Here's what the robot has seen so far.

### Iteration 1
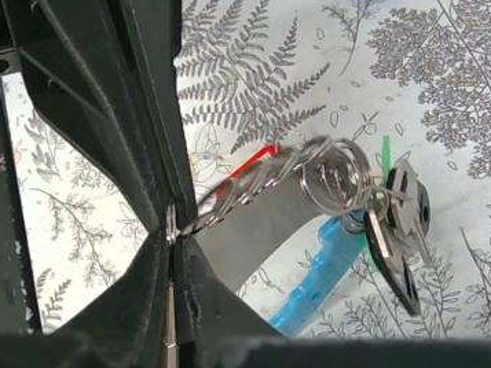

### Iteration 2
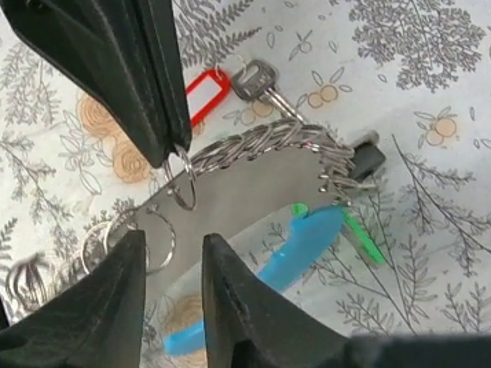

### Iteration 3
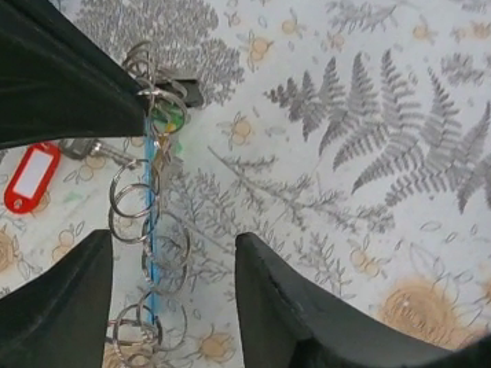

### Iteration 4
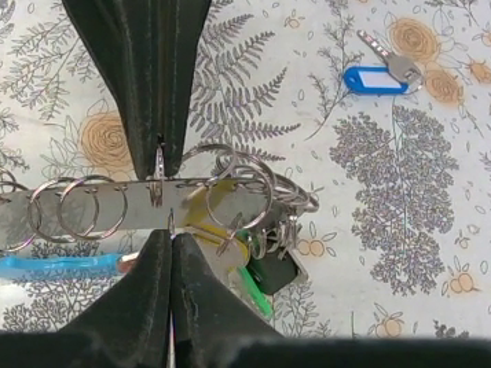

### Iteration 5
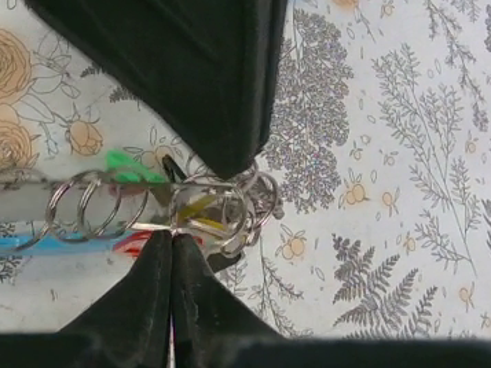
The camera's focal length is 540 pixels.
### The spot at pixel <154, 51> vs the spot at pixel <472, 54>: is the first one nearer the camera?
yes

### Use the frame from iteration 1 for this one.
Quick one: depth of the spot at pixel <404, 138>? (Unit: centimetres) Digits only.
29.3

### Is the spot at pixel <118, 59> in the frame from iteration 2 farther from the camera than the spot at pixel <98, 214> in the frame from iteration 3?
no

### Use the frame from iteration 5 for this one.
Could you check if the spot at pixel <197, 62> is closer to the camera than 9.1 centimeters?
no

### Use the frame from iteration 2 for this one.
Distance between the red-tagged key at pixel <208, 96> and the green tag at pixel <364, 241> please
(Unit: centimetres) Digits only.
11.8

